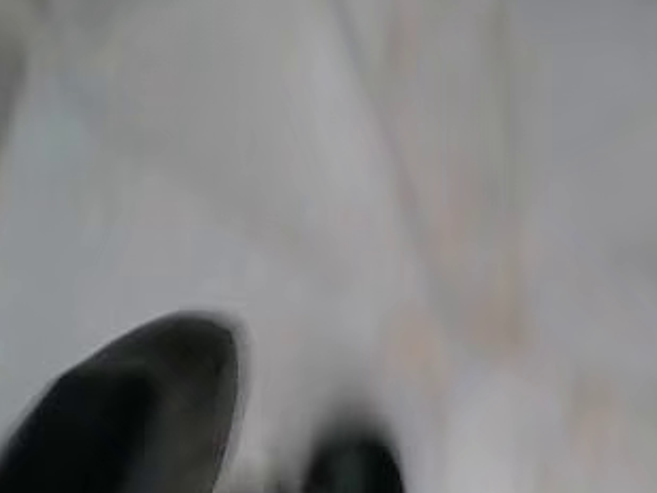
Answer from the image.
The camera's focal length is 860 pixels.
Q: Estimate how far from the lens the spot at pixel (479, 336) is. [inches] Reply in plain English.
A: Roughly 25 inches.
Q: quick q: the spot at pixel (573, 321) under 40 inches from the cam? Write 1 for yes and 0 for no.
A: 1
Q: For this image, determine the depth of the spot at pixel (600, 315). [inches] Reply in plain English.
A: It's about 25 inches away.
Q: For this image, determine the depth of the spot at pixel (94, 217). [inches] Reply in plain English.
A: About 27 inches from the camera.
Q: Distance of the spot at pixel (402, 58) from the lens in inches? Reply in plain English.
A: 26 inches from the camera.
